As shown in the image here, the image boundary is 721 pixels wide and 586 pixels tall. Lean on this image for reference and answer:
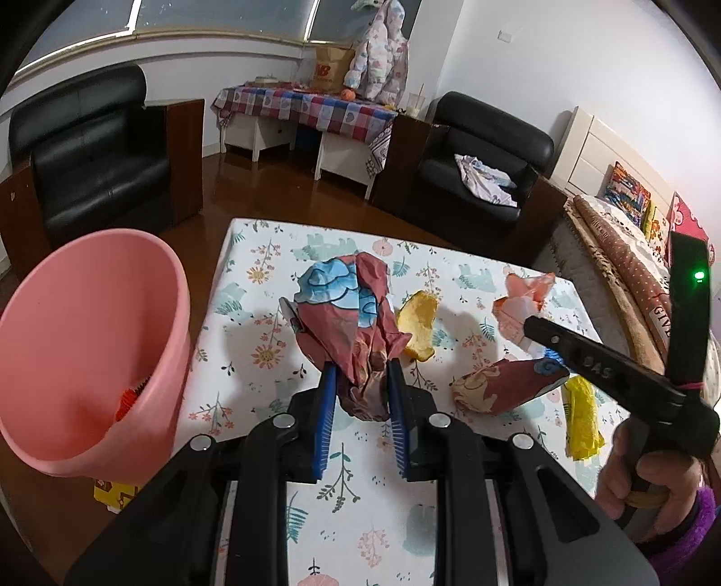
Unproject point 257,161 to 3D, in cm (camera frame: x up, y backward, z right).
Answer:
(95.2, -167.4, -72.8)

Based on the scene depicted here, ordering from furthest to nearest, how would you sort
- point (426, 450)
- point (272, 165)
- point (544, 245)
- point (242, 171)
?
point (272, 165) > point (242, 171) > point (544, 245) > point (426, 450)

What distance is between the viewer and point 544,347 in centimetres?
19.1

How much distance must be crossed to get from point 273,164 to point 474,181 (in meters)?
1.299

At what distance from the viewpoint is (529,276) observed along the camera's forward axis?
1.170 ft

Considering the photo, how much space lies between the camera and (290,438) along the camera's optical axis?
74mm

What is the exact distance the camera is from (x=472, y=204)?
46.45 inches

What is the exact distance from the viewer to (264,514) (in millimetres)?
44

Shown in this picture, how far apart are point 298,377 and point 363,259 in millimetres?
96

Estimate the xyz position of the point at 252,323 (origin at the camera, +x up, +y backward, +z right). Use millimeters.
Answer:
(-20, -205, -85)

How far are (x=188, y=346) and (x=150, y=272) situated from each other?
0.106 metres

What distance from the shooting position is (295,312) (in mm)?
136

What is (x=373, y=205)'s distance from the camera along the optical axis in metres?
1.483

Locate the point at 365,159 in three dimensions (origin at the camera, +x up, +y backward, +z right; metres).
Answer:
(0.756, -1.394, 0.018)

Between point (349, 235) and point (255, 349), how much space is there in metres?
0.167

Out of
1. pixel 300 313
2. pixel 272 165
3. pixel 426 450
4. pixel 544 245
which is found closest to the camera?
pixel 426 450

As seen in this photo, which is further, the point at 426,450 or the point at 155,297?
the point at 155,297

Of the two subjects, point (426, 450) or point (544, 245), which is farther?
point (544, 245)

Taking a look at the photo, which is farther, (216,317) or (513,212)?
(513,212)

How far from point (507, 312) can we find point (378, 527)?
7.66 inches

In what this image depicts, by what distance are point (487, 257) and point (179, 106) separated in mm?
1532

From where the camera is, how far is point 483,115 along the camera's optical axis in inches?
52.92

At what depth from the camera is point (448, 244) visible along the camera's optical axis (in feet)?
4.449
